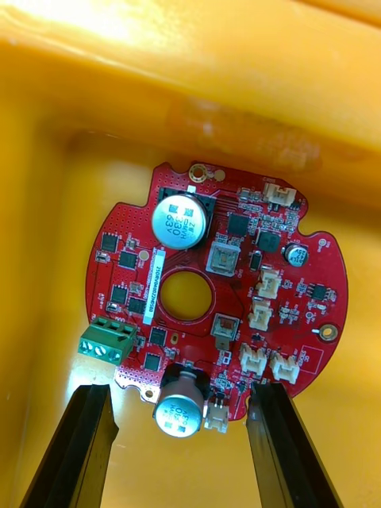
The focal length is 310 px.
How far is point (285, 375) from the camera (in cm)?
10.4
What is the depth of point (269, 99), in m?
0.04
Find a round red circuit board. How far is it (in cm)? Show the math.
Position in the image: (231, 294)
Opposite edges: (121, 388), (305, 200)
Size in pixels = sqrt((305 - 121)^2 + (388 - 200)^2) = 263 px
Physical size ≈ 9.8 cm
Depth = focal length * physical size / size in pixels = 310 * 9.8 / 263 = 11.6 cm
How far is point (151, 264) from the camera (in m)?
0.11
